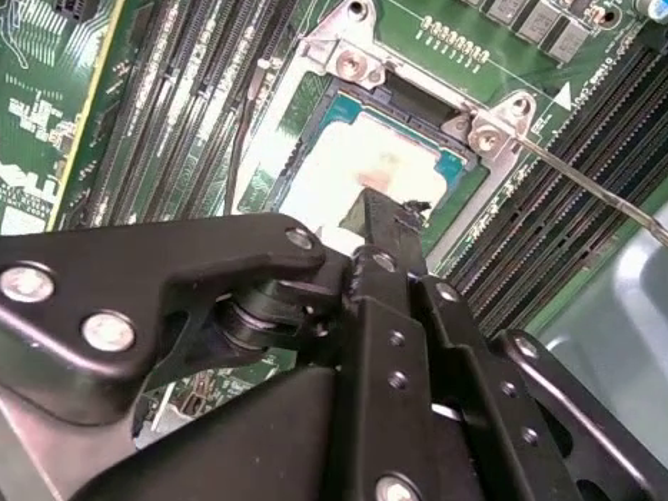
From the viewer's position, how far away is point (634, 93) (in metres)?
0.165

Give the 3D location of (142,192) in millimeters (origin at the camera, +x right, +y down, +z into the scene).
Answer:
(-62, -19, 184)

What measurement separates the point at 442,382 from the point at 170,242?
55 millimetres

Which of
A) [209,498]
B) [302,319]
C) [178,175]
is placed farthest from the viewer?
[178,175]

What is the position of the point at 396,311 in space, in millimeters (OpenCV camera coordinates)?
(11, 11, 101)

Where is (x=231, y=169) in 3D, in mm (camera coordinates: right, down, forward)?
(-32, -26, 180)

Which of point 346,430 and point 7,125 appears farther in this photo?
point 7,125

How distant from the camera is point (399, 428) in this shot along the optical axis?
0.235 ft

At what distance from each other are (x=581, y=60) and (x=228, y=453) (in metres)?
0.149

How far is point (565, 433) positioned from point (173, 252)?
78 mm

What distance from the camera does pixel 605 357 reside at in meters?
0.184

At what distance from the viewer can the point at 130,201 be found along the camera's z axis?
7.28 inches

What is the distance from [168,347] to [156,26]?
3.96 inches

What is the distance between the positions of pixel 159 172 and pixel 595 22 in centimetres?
13.5

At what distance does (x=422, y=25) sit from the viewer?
156 millimetres

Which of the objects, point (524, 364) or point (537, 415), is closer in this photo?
point (537, 415)

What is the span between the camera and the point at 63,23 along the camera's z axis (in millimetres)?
158

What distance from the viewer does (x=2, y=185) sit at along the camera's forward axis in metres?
0.186

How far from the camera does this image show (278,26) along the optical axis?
0.515 feet

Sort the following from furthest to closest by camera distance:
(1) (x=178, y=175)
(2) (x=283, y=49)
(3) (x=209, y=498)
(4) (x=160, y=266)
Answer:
(1) (x=178, y=175) → (2) (x=283, y=49) → (4) (x=160, y=266) → (3) (x=209, y=498)

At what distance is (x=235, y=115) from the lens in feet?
0.559
